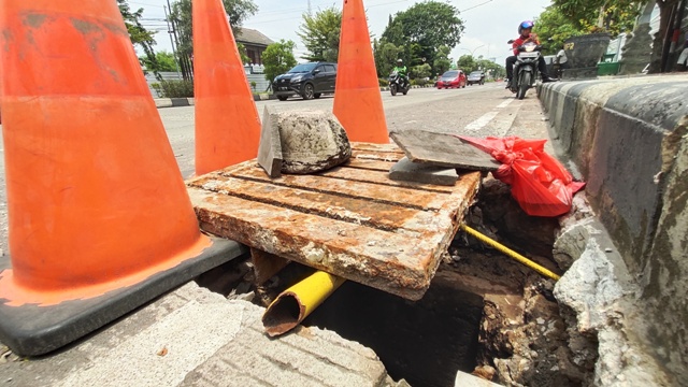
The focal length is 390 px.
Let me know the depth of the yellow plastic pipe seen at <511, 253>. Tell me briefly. 94.1 centimetres from the camera.
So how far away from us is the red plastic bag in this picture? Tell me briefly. I'd estimate 106.7 centimetres.
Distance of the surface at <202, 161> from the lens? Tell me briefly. About 137.0 centimetres.
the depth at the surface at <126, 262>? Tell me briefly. It's roughly 75.7 centimetres from the lens.
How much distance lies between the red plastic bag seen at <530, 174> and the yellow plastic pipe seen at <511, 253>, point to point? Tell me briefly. Just about 25.7 centimetres.
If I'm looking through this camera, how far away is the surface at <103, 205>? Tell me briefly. Maybe 73.4 centimetres.
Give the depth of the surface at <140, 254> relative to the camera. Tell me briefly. 77.3 centimetres.
